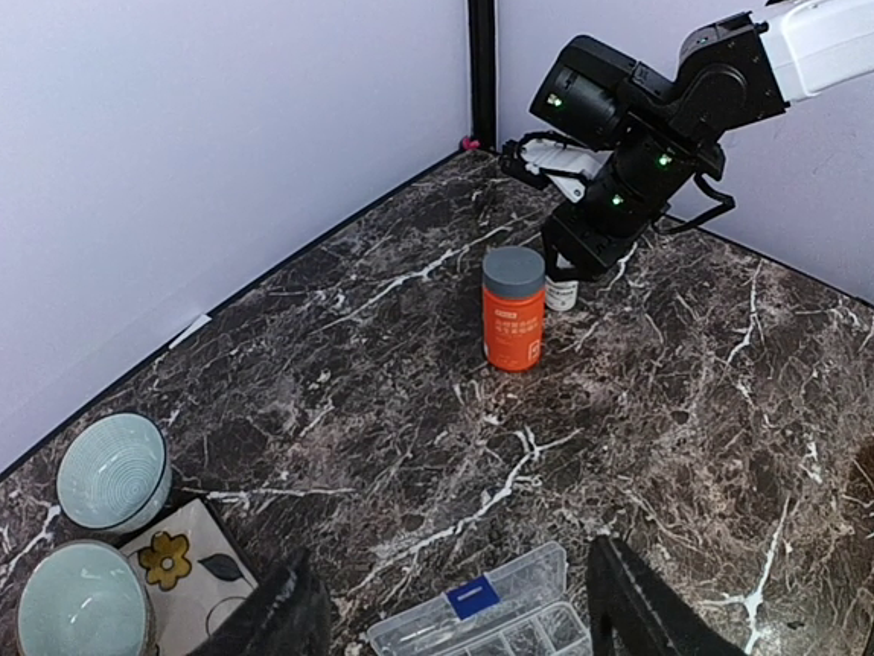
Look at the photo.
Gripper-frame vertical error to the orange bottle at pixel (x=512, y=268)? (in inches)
Go 2.6 in down.

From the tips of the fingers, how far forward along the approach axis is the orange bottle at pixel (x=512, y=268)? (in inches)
It's 13.0 in.

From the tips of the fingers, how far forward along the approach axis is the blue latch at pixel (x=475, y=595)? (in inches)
It's 4.2 in.

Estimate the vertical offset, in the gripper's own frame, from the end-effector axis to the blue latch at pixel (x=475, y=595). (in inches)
It's 6.8 in down.

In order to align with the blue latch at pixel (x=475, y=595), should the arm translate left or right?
Easy: right.

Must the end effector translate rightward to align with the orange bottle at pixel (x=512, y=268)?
Yes

